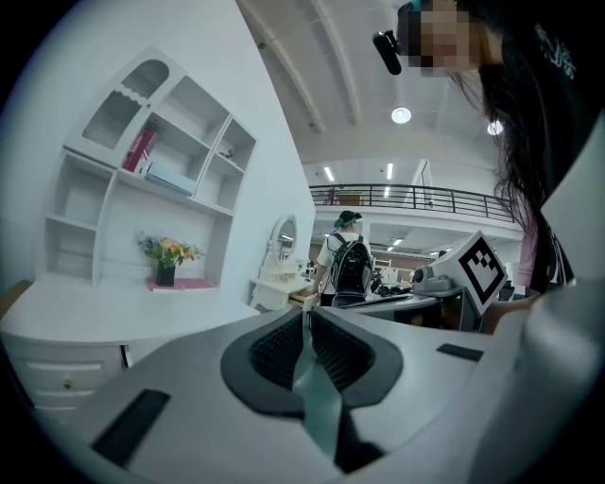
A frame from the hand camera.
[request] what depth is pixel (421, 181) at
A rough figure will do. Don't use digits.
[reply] Four hundred seventy centimetres
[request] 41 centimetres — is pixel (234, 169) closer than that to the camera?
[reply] No
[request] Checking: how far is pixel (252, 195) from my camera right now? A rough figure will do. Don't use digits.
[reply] One hundred thirty-three centimetres
